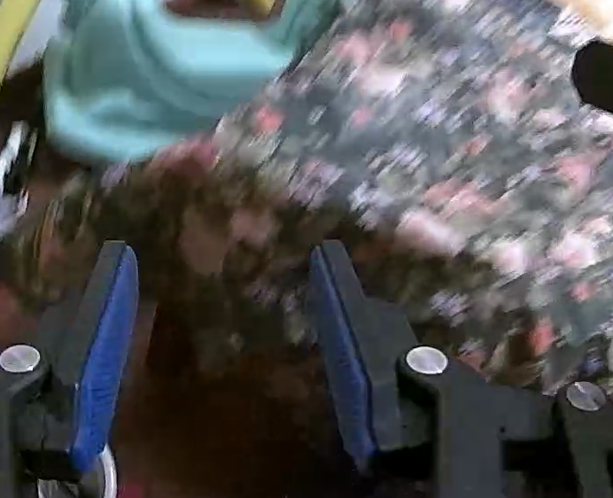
What's the distance from my viewpoint to point x=37, y=473 (centimetres)? Answer in JSON.

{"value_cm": 7.1}

camera distance: point x=328, y=315 less than point x=197, y=65? Answer in JSON.

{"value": true}

Camera-to-point x=215, y=7 range (centimetres)? Answer in JSON.

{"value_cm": 128.2}

what depth is point x=255, y=202 at
Give it in centimetres. Answer in JSON.

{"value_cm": 37.8}

Which of point x=62, y=154 or point x=580, y=281 is the shorter distance from the camera? Answer in JSON.

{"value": "point x=580, y=281"}

Using depth, how far is point x=197, y=65 from point x=580, y=281 (centimetres)? Answer in JSON.

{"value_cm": 66.6}

